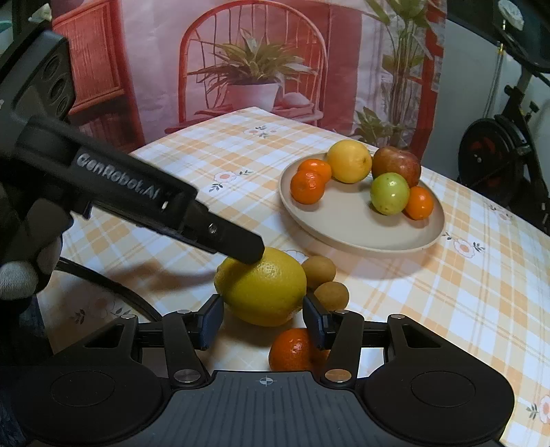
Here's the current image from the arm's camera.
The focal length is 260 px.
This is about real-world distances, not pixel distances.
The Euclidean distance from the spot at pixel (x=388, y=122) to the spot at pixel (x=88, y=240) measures 36.4 inches.
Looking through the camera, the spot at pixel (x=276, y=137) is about 17.6 inches away.
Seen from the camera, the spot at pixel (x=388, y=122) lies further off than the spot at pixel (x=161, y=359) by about 23.9 inches.
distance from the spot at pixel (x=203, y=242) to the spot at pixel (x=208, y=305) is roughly 1.2 inches
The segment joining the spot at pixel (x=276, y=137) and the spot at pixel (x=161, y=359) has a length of 16.2 inches.
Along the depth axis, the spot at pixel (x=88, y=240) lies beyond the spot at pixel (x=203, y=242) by 5.2 inches.
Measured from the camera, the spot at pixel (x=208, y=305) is 4.7 inches away.
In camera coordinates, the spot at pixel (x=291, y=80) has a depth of 24.4 inches.
